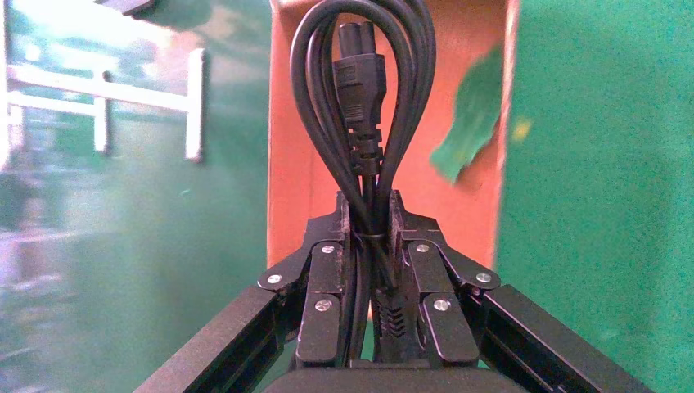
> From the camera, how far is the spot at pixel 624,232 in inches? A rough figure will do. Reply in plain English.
About 8 inches from the camera.
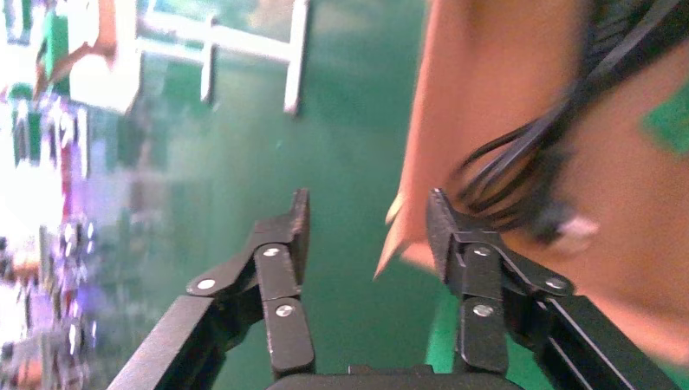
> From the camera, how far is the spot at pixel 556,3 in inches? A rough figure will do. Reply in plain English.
About 10 inches from the camera.
